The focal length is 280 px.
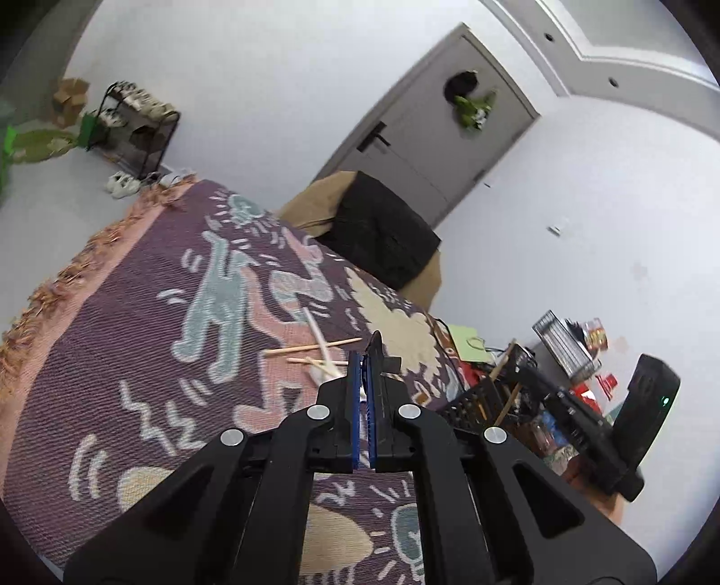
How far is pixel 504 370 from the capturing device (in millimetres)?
626

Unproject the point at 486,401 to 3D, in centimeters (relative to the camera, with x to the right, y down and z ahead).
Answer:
(18.4, 16.4, 35.0)

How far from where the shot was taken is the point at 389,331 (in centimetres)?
53.3

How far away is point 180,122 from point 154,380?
6.052 ft

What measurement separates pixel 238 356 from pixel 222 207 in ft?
0.969

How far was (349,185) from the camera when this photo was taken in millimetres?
693

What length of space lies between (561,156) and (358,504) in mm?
1818

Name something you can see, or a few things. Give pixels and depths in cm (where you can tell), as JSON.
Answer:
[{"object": "black spoon", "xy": [377, 349]}, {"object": "blanket-covered table", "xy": [135, 315], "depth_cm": 20.2}, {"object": "black basket", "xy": [473, 401], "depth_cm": 36.8}, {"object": "white spoon", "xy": [320, 342], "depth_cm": 35.7}, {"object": "black cushion", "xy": [383, 239], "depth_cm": 70.7}, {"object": "shoe rack", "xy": [135, 131]}]

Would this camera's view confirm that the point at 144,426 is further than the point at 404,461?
Yes

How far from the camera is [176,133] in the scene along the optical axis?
1295 mm

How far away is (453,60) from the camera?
4.024 feet

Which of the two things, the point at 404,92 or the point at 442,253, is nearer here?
the point at 404,92

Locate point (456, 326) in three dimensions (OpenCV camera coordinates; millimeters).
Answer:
(294, 116, 804)

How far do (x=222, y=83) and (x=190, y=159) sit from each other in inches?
21.41

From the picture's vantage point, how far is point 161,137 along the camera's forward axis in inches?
47.10

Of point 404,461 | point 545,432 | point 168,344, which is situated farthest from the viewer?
point 545,432

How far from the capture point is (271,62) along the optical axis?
1156 mm

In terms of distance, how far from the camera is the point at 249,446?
60 millimetres
